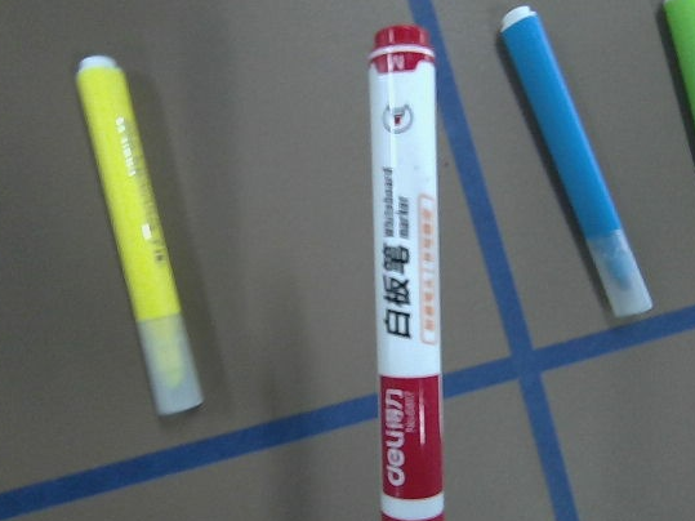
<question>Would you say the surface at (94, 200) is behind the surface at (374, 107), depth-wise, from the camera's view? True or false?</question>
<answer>true</answer>
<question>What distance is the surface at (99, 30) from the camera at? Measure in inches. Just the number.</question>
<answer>9</answer>
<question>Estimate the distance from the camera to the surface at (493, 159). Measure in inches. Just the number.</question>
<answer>10</answer>
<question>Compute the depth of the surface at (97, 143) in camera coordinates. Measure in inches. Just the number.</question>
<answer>9</answer>
